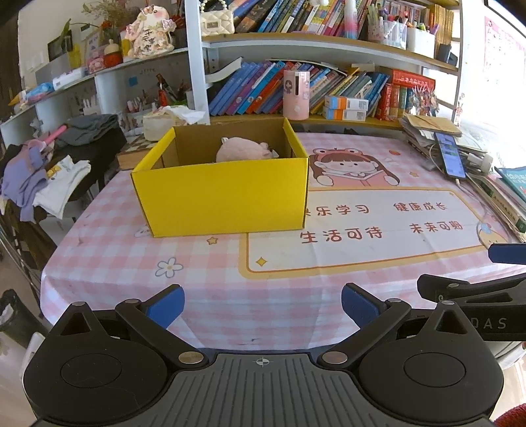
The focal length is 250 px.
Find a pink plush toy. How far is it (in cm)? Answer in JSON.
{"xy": [245, 151], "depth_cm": 41.7}
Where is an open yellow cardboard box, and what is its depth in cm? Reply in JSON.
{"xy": [220, 193], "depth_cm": 32.4}
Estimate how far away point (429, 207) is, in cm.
42.2
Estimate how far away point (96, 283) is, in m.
0.297
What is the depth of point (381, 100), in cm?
75.4
